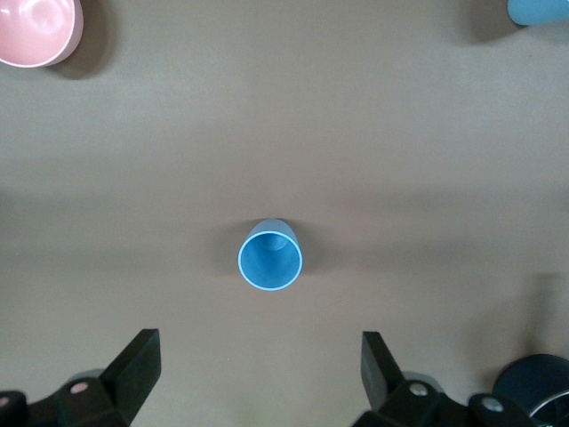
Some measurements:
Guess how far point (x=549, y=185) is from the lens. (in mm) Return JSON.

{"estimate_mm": 499}

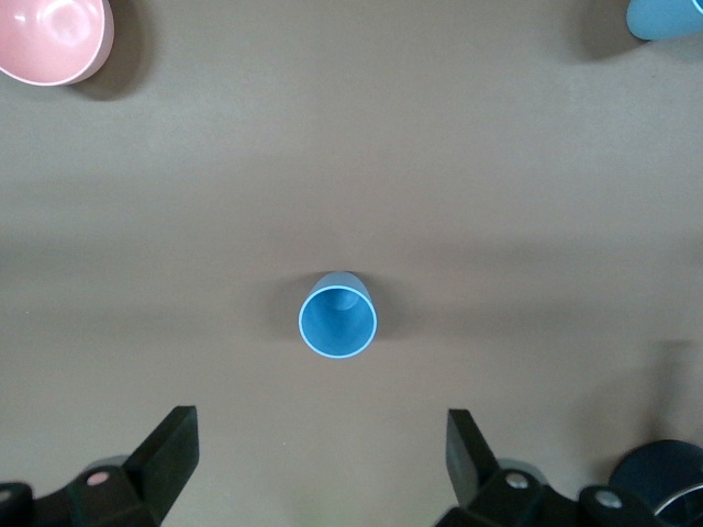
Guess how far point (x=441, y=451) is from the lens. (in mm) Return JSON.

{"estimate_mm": 587}

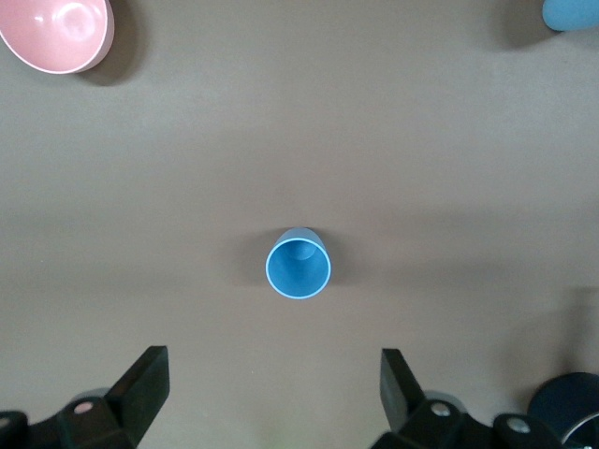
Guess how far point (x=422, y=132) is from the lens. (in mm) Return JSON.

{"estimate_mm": 493}

